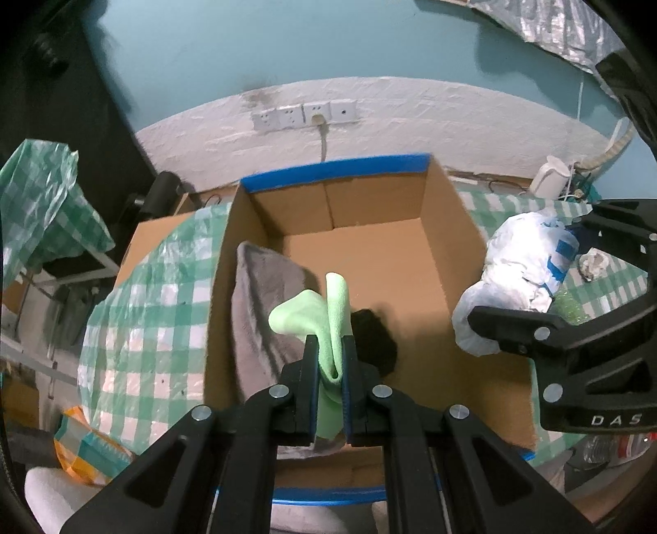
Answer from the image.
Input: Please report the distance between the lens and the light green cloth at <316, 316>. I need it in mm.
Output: 139 millimeters
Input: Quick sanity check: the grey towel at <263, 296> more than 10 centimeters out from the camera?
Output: yes
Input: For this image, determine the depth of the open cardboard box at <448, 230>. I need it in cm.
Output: 24.3 centimeters
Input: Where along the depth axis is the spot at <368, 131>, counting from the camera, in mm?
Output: 742 millimeters
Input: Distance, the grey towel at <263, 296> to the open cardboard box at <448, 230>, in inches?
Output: 7.8 inches
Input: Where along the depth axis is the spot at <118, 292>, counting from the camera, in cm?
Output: 30.7 centimeters
